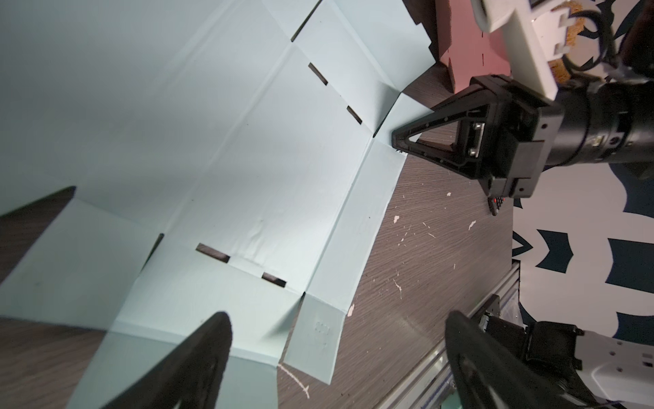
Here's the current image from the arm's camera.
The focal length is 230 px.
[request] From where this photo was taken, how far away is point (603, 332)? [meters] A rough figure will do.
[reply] about 0.54 meters
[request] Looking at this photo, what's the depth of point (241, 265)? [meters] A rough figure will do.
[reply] about 0.15 meters
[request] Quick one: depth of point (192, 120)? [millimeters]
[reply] about 131 millimeters
